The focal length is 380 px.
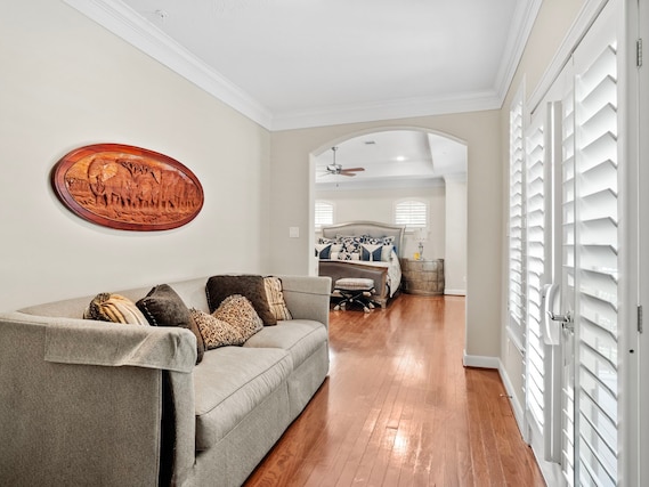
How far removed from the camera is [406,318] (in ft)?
18.1

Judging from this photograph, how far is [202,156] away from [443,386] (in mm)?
2708

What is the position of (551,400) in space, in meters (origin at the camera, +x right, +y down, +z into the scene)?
(1.00, 0.69, 1.62)

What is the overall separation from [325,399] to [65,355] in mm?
1774

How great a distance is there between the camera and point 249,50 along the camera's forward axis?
279cm

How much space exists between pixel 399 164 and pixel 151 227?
5.72 meters

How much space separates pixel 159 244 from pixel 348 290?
394cm

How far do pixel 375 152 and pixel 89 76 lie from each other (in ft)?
16.0

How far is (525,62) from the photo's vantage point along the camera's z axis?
7.64 feet

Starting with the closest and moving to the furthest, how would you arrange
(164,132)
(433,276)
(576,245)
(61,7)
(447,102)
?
(576,245)
(61,7)
(164,132)
(447,102)
(433,276)

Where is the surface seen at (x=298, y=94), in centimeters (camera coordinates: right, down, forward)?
(-24, -141, 356)

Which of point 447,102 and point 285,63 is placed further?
point 447,102

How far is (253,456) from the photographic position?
1.87 meters

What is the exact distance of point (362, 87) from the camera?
3.37 meters

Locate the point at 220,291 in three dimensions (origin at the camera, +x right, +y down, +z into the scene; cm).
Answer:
(-78, 36, 286)

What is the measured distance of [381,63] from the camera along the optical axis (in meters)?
2.94

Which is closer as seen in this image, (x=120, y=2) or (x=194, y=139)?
(x=120, y=2)

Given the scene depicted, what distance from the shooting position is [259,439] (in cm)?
193

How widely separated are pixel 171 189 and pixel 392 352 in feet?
8.54

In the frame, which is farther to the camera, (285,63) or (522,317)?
(285,63)

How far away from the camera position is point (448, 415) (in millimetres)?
2475

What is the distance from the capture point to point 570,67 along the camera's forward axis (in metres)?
1.40

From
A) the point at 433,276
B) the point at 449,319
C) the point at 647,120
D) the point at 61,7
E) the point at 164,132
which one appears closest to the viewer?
the point at 647,120
